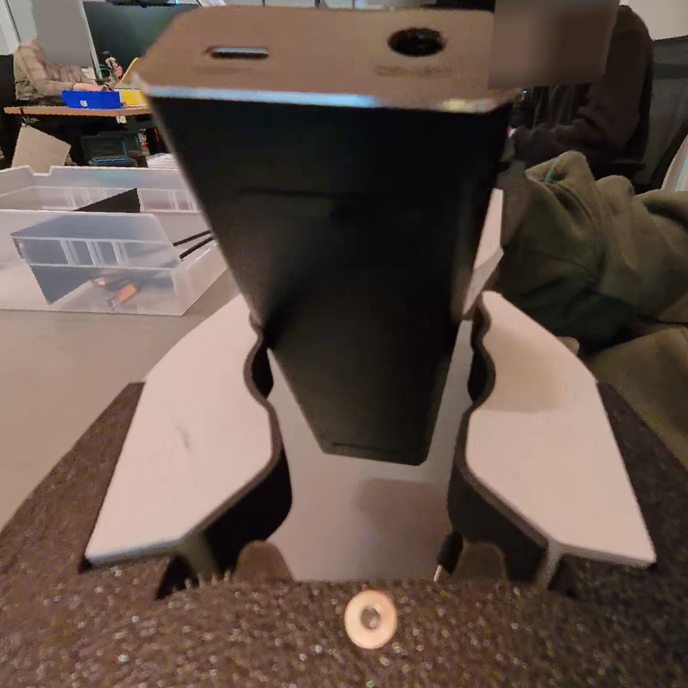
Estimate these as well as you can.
The black USB hub @ [333, 217] is at a depth of 70mm.
The spot at pixel [473, 284] is at a depth of 154mm.
The spot at pixel [111, 437] is at a depth of 80mm.
The spot at pixel [238, 552] is at a depth of 70mm.
The spot at pixel [46, 429] is at a depth of 294mm.
The spot at pixel [313, 116] is at a depth of 56mm.
Comparing the spot at pixel [391, 264] and the spot at pixel [575, 249], the more distant object is the spot at pixel [575, 249].
